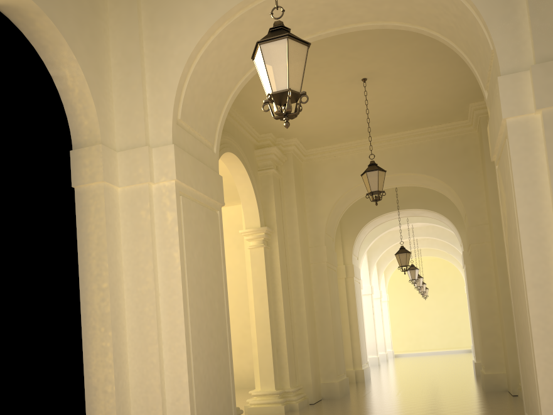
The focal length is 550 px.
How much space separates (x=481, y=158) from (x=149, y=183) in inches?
380

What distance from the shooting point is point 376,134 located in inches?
568

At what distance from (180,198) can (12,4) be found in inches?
100

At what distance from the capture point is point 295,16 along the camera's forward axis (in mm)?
7316

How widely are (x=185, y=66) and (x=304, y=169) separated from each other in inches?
338

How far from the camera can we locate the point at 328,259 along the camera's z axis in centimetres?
1466

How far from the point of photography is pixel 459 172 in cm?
1398

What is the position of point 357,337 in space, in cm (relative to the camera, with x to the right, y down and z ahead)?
(275, 437, 1822)

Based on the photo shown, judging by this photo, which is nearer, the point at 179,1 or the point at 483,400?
the point at 179,1

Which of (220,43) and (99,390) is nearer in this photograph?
(99,390)

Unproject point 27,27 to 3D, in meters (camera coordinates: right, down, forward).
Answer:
(-2.62, -1.87, 6.09)

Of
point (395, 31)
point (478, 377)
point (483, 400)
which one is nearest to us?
point (395, 31)

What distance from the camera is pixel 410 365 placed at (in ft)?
81.5

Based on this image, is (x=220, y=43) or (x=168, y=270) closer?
(x=168, y=270)

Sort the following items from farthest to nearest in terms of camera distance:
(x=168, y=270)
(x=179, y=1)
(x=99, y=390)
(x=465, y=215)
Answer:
(x=465, y=215)
(x=179, y=1)
(x=168, y=270)
(x=99, y=390)

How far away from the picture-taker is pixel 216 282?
7.26 meters

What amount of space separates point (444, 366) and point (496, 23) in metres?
18.7

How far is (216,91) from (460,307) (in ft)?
113

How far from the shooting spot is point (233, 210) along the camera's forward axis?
20531mm

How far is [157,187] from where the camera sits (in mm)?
6612

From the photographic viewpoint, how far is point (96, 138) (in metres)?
6.51

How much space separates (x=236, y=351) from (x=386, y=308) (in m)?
17.2

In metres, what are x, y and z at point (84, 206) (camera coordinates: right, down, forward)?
(-2.22, -0.01, 6.39)
